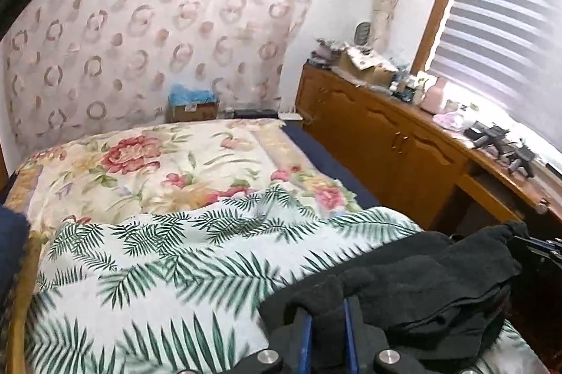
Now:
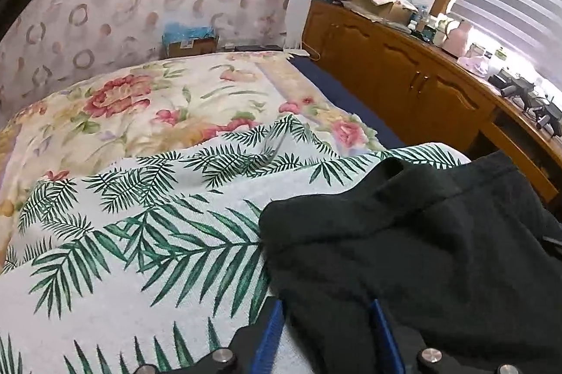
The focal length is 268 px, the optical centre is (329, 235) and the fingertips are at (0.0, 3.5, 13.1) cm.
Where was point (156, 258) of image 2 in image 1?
[184, 280]
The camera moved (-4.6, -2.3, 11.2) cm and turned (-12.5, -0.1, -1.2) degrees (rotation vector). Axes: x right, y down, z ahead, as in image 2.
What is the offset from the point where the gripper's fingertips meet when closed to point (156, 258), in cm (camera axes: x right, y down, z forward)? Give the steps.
In image 1: (184, 280)
Lens distortion: too large to triangulate
Depth by eye ≈ 12.5 cm
Right of the camera ≈ -9.6 cm
Down from the camera ≈ 1.3 cm
From the fingertips = (right, down, depth) - fingertips = (-9.6, 1.3, 12.5) - (0.0, 3.5, 13.1) = (-9.6, -2.2, -0.6) cm
Between the fingers? no
